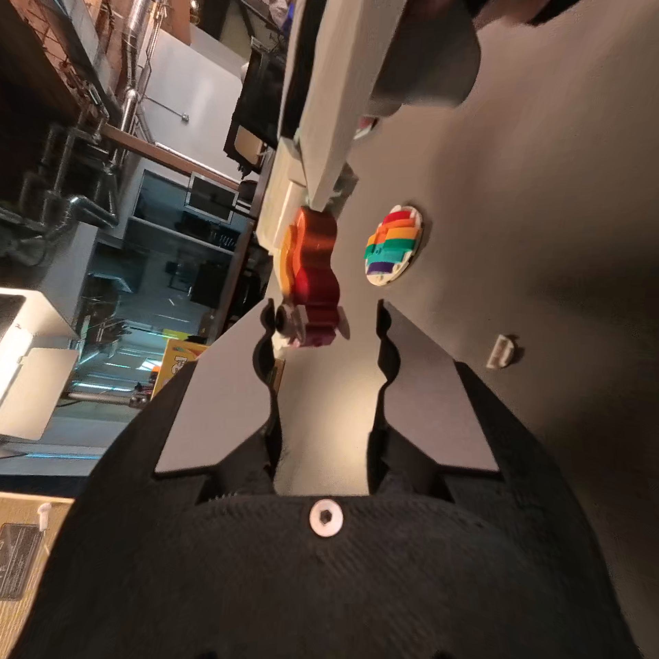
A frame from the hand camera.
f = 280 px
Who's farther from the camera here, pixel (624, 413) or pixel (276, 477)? Pixel (276, 477)
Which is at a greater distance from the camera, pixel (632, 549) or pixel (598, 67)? Pixel (598, 67)
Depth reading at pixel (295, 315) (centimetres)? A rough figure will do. Approximately 12 cm
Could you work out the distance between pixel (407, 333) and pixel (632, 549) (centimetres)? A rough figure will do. Approximately 9 cm
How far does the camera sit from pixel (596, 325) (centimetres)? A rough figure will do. Approximately 10 cm
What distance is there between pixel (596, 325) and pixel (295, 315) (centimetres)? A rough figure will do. Approximately 11 cm
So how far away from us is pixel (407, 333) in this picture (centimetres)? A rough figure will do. Approximately 11 cm
